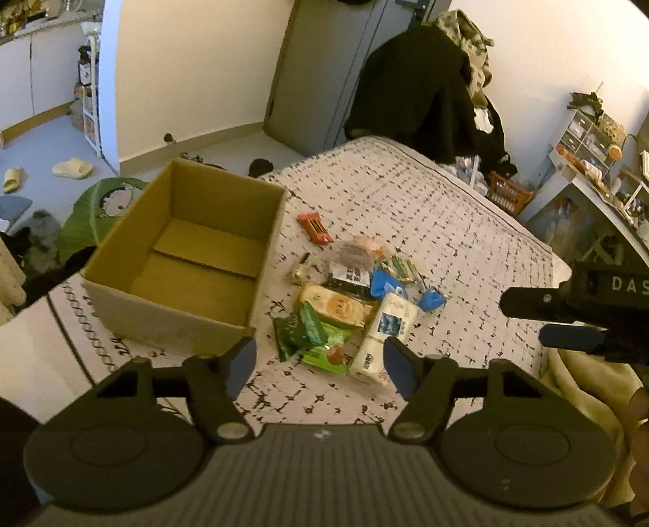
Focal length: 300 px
* **point (475, 202) depth:** 66.8cm
* **point (129, 148) or point (286, 174) in front:** point (286, 174)
* **point (286, 229) z distance from camera:** 45.1cm
* **camera range to point (384, 259):** 44.0cm
* **straight-line distance point (198, 173) to point (286, 174):** 21.1cm
